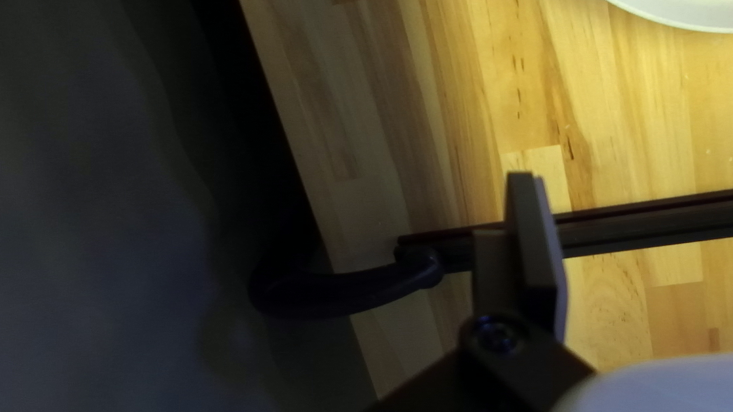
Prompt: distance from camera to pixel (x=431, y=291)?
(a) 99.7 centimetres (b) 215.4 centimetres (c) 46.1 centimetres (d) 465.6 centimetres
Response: (c) 46.1 centimetres

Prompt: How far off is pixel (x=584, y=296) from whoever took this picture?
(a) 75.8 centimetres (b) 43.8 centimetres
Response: (b) 43.8 centimetres

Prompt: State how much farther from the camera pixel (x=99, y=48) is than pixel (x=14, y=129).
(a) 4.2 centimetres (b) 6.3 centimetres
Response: (b) 6.3 centimetres

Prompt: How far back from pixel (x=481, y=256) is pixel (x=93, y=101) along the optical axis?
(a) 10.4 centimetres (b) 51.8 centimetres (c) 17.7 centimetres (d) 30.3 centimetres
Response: (d) 30.3 centimetres

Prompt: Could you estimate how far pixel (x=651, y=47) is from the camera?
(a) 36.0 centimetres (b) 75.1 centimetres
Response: (a) 36.0 centimetres

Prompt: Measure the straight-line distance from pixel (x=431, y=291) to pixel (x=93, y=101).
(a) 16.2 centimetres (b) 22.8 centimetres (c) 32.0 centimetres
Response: (b) 22.8 centimetres

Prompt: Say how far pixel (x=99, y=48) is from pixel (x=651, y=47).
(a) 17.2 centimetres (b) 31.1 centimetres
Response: (b) 31.1 centimetres

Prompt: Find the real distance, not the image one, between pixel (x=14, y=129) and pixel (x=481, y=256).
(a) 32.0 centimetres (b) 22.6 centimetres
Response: (a) 32.0 centimetres

